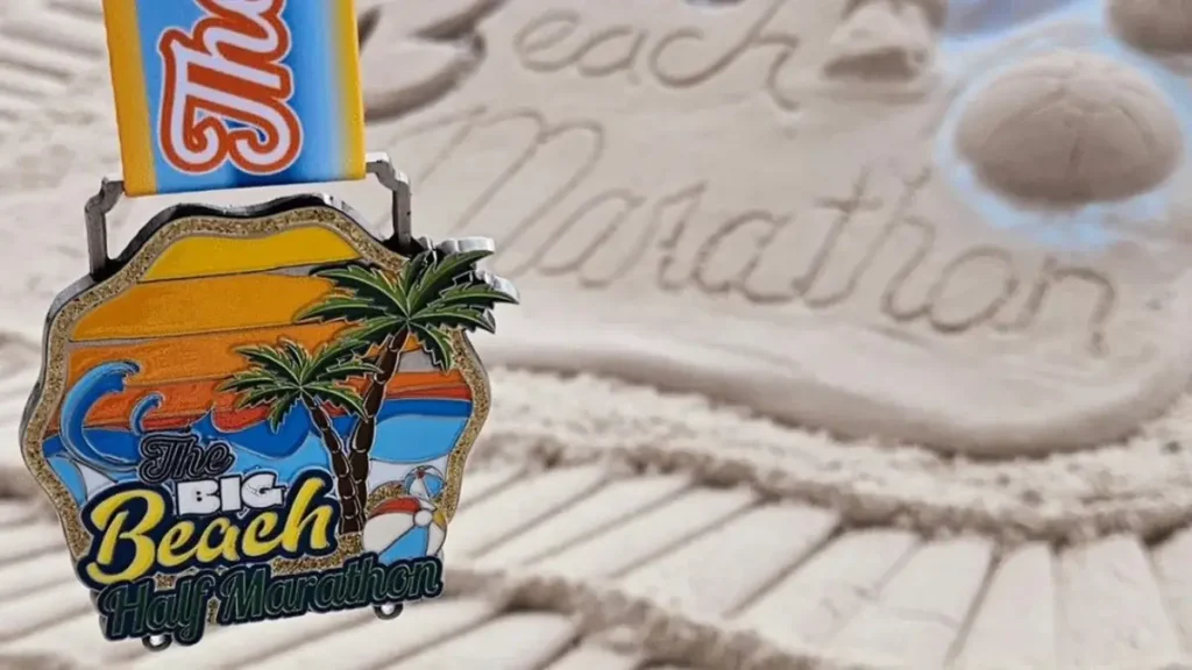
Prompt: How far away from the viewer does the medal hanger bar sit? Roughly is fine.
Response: about 311 mm

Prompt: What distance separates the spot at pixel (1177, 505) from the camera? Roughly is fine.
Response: about 420 mm

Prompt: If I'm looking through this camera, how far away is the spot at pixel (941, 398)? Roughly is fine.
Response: about 457 mm

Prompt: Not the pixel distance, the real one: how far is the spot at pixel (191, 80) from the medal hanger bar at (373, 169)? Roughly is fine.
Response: about 33 mm

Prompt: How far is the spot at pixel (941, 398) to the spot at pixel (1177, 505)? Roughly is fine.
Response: about 64 mm

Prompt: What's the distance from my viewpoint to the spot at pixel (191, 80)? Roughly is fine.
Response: about 300 mm

